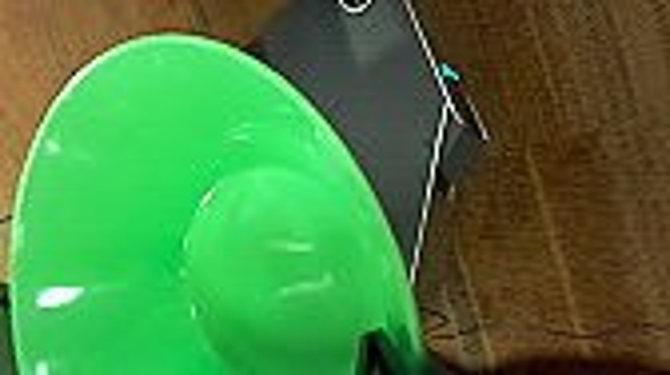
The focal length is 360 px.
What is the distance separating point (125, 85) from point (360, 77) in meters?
0.383

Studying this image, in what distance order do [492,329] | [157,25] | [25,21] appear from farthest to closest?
[25,21], [157,25], [492,329]

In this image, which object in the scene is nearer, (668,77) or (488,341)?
(668,77)

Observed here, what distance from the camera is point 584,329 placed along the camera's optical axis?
0.727 metres

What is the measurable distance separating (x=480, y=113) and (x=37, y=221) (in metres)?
0.723

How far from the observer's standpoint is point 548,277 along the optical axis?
0.736 meters

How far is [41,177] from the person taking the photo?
0.522 feet

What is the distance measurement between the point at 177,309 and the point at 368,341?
0.364ft

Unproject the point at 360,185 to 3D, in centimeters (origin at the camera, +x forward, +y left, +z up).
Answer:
(11.4, -0.8, 0.1)

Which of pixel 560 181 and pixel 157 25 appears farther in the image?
pixel 157 25

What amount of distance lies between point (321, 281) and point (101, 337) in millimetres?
109

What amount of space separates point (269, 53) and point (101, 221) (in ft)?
1.510

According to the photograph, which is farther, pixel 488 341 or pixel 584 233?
pixel 488 341

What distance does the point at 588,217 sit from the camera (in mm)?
687

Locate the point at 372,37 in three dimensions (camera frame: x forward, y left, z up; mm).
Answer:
(484, -52, 201)

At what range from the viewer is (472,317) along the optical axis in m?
0.819

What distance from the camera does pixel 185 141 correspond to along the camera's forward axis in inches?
6.66

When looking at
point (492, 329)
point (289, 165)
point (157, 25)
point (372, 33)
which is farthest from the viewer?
point (157, 25)

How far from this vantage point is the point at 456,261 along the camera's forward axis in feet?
2.650

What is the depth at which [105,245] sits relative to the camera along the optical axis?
0.173m

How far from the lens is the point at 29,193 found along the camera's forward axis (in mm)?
160

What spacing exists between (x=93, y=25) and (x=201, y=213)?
4.190 feet

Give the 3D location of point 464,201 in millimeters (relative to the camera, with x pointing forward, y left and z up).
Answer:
(773, -279, -30)
